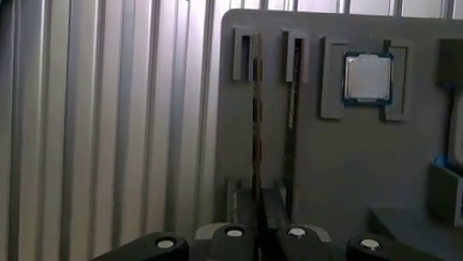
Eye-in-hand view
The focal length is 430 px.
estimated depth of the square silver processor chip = 12 inches
